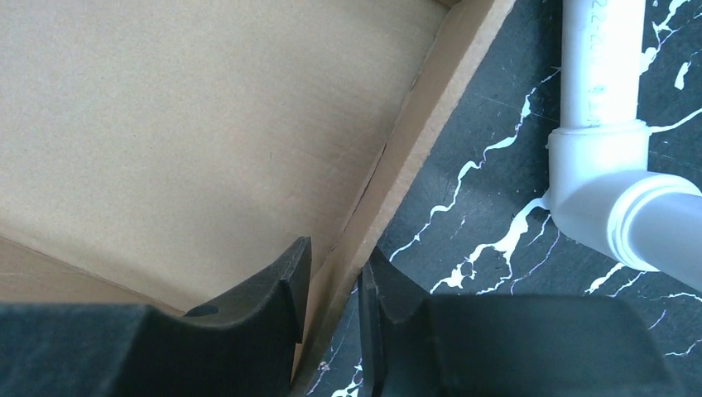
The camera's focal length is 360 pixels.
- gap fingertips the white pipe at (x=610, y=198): 10.2 centimeters
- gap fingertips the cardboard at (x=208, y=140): 7.2 centimeters
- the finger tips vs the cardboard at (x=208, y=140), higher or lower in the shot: lower
